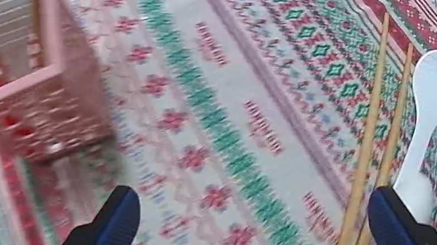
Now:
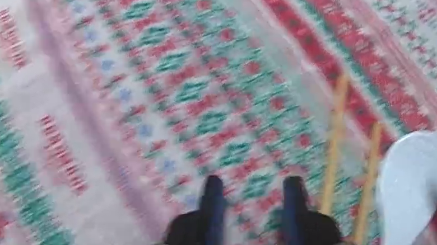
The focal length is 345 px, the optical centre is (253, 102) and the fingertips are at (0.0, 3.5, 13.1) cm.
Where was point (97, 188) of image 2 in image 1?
[236, 62]
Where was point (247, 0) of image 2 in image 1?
out of view
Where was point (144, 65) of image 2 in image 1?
out of view
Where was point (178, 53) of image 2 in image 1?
out of view
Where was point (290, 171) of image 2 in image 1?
[354, 63]
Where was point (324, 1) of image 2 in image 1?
out of view
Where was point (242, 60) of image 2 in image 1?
[324, 0]
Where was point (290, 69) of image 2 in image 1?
[353, 8]
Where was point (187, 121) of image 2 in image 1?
[292, 29]
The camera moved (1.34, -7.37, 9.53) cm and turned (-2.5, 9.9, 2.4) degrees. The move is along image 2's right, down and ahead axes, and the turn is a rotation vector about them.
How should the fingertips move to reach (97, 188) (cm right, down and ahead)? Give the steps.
In image 1: (236, 62)
Lens distortion: noticeable, but triangulation still works here
Without the rotation = (236, 62) rotated by (2.5, -9.9, -2.4) degrees = (173, 48)
Shift in y = 48 − 188 = -140 px
Pixels from centre = 48 − 102 = -54 px
Depth = (focal length × move down − pixels from centre × move ahead) / shift = (345 × (-7.37) − (-54) × 9.53) / (-140) = (-2542.65 − (-514.62)) / (-140) = -2028.03 / (-140) = 14.5 cm
Right of the camera ≈ -7.2 cm
Down from the camera ≈ 4.0 cm
From the fingertips = (right, down, depth) − fingertips = (-7.2, 4.0, 14.5) − (0.0, 3.5, 13.1) = (-7.2, 0.5, 1.4) cm
Would the fingertips close on that exact spot? no
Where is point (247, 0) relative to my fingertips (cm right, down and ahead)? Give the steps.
In image 1: out of view, so can't triangulate
Depth ≈ 18.5 cm
Right of the camera = (x − centre x) × depth / focal length = (247 − 253) × 18.5 / 345 = -0.3 cm
Down from the camera = (y − centre y) × depth / focal length = (0 − 102) × 18.5 / 345 = -5.5 cm
From the fingertips = (right, down, depth) − fingertips = (-0.3, -5.5, 18.5) − (0.0, 3.5, 13.1) = (-0.3, -9.0, 5.4) cm
Would the fingertips close on that exact spot? no
